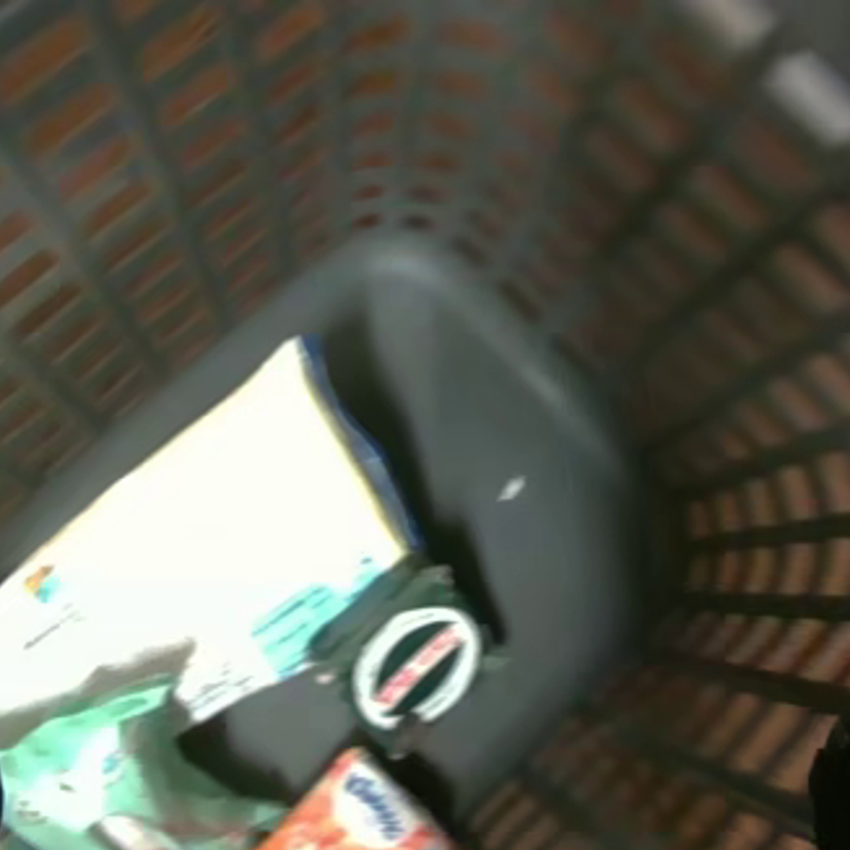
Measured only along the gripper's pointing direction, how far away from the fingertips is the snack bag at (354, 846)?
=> Roughly 164 mm
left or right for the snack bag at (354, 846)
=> Left
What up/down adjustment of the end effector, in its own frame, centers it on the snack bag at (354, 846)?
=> 210 mm down
